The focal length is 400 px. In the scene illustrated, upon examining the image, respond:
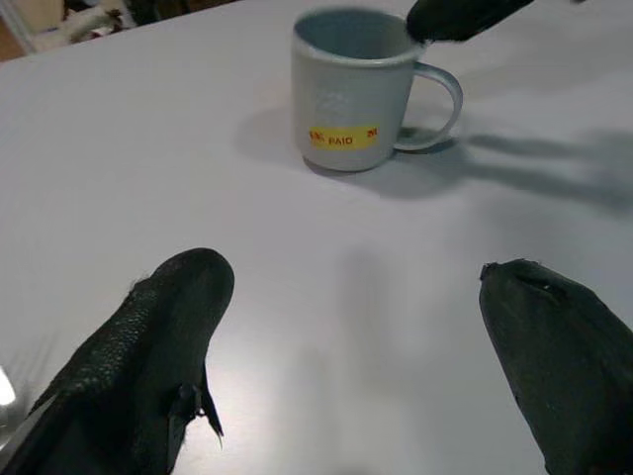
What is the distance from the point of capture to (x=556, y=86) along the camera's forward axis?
1.089 ft

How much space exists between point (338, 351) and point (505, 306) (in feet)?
0.393

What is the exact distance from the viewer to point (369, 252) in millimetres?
234

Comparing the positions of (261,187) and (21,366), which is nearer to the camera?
(21,366)

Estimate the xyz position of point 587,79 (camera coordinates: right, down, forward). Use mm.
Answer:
(224, -132, 335)

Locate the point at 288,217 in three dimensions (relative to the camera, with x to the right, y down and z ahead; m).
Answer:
(-0.020, -0.013, 0.258)

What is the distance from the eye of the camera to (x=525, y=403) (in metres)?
0.083

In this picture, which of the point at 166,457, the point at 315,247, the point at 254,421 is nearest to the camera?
the point at 166,457

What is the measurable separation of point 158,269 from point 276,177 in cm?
20.4

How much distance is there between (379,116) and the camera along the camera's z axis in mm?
253

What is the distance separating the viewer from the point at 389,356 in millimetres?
191

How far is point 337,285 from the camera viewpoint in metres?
0.221

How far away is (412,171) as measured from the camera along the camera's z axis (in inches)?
10.87

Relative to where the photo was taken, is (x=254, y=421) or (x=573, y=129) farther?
(x=573, y=129)

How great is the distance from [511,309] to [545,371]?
0.047 feet

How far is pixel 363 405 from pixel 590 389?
5.02 inches

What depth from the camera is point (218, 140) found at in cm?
32.1

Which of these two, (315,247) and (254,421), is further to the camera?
(315,247)

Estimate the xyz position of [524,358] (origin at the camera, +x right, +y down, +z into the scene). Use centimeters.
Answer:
(4.2, 2.5, 8.3)

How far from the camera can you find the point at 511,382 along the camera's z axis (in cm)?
8.9

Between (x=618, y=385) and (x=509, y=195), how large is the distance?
0.699 ft

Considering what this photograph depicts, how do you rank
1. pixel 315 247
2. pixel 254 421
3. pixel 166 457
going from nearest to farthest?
pixel 166 457
pixel 254 421
pixel 315 247

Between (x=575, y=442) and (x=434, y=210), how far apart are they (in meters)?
0.193
